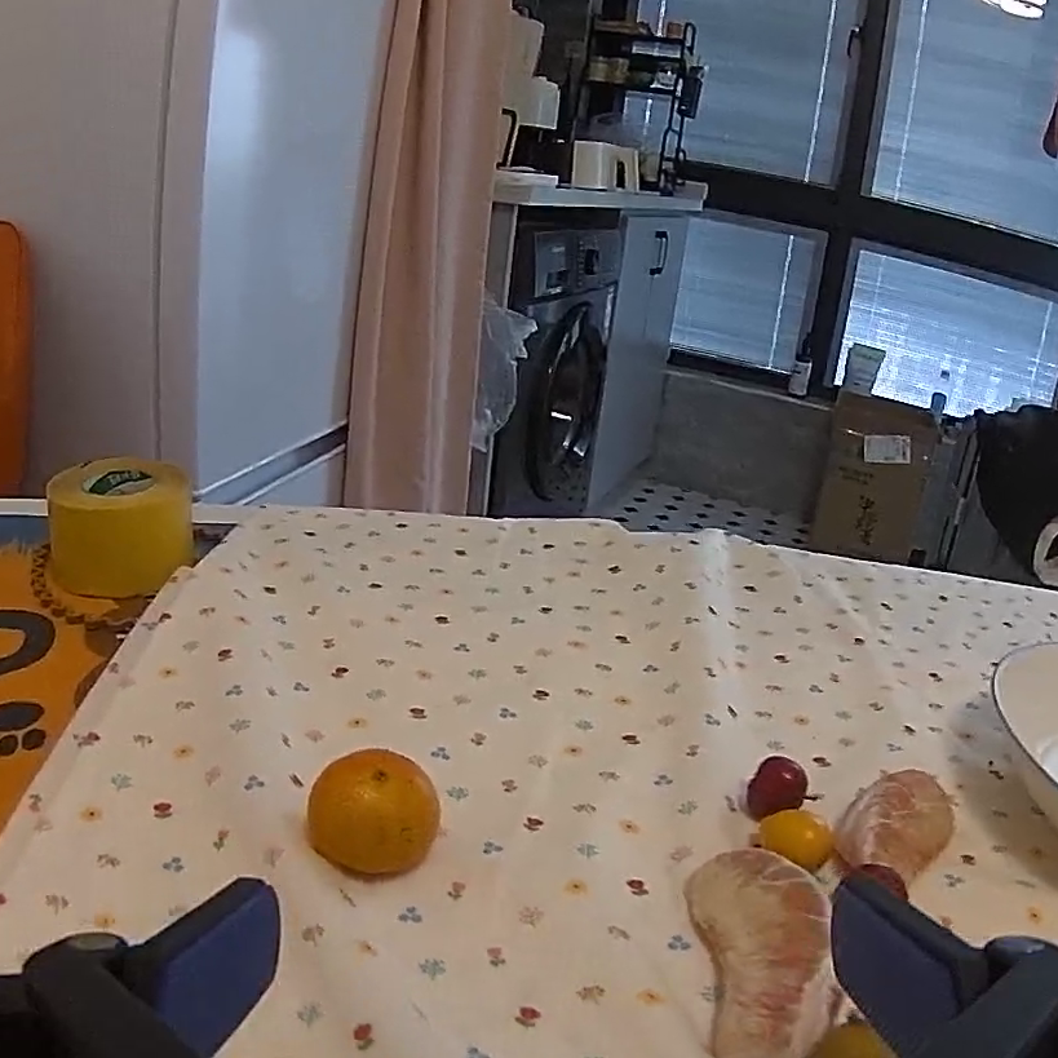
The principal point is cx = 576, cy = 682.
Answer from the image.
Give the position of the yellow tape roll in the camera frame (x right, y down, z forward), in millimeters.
-222, -68, 441

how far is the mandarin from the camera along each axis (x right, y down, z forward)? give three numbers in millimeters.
-59, 47, 297

